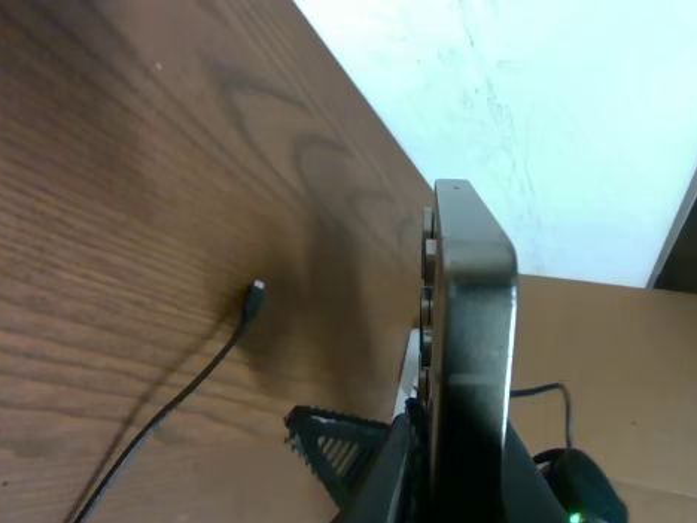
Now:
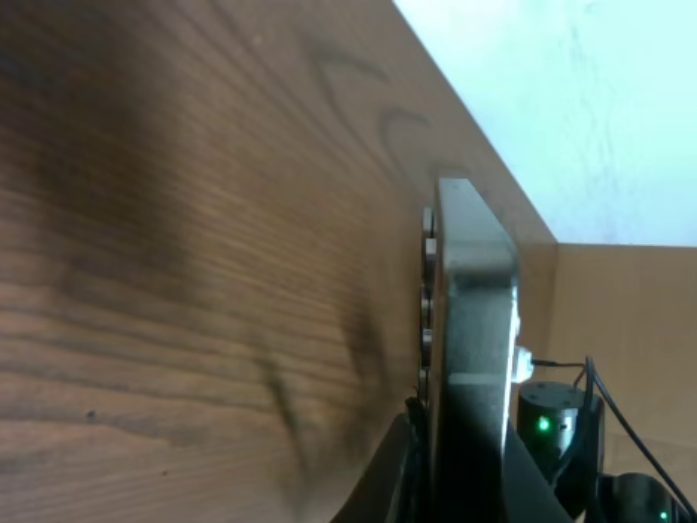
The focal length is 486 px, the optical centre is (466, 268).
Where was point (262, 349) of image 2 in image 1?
[137, 362]
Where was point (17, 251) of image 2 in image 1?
out of view
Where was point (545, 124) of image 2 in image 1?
[470, 161]
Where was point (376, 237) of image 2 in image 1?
[279, 258]
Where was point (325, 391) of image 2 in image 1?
[209, 407]
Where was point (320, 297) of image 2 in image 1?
[210, 314]
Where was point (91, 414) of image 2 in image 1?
out of view
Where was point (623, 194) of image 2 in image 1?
[547, 231]
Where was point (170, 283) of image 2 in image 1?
[33, 295]
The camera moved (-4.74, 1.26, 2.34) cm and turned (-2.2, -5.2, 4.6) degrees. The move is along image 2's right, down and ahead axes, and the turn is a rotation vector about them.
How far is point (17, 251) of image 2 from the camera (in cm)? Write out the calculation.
Same point in image 1: out of view, so can't triangulate
Depth by eye ~ 17.7 cm
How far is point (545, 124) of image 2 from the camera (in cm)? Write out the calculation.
Same point in image 1: (470, 161)
Lens distortion: small
Corrected for the turn = (470, 161) rotated by (2.2, 5.2, -4.6) degrees = (505, 139)
Disparity in x = 505 - 545 = -40 px
Pixels from centre = 505 - 466 = 39 px
Depth = (focal length * move right - pixels from centre * move ahead) / disparity = (486 * (-4.74) - 39 * 2.34) / (-40) = (-2303.64 - 91.26) / (-40) = -2394.9 / (-40) = 59.9 cm
